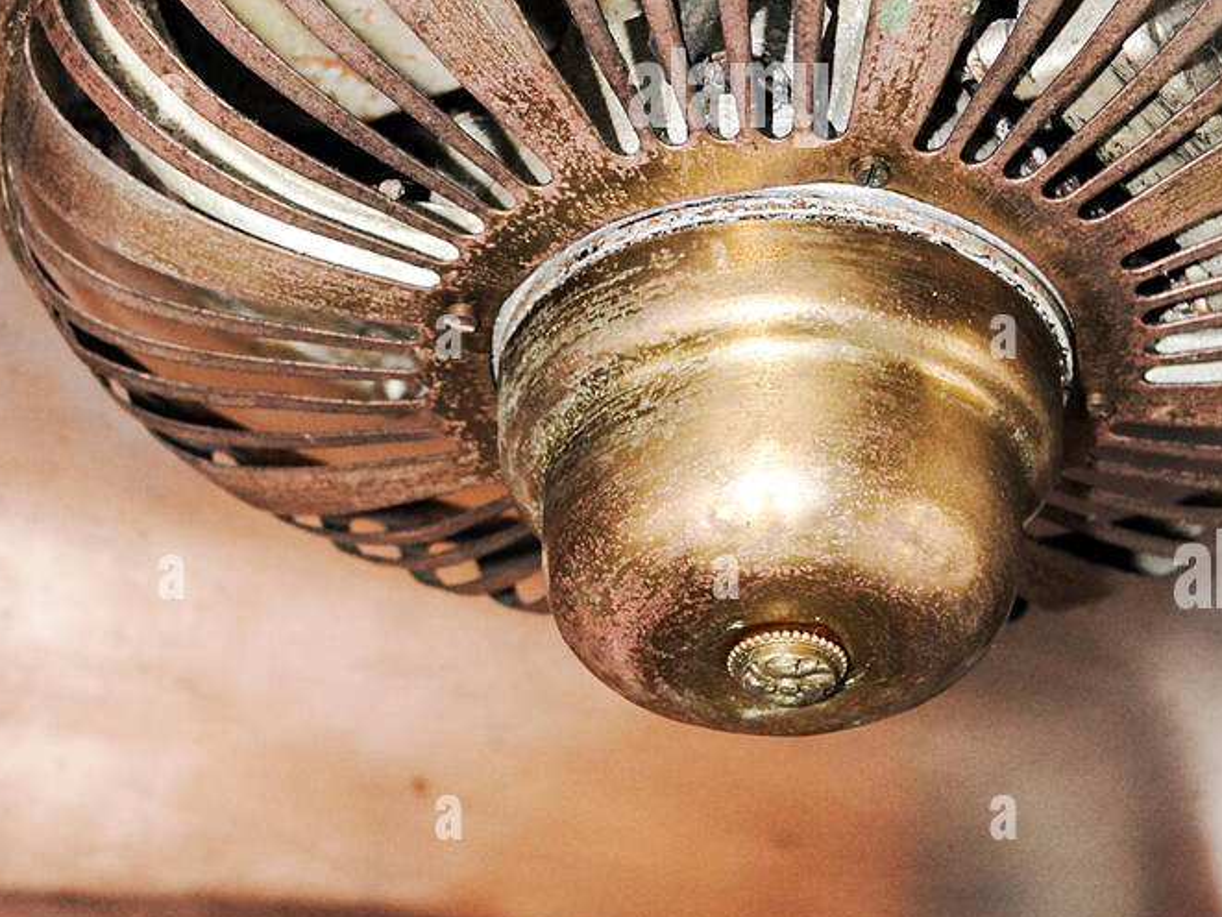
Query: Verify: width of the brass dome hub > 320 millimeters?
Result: No.
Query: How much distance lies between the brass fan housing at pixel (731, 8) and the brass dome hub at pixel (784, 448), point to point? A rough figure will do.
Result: About 110 millimeters.
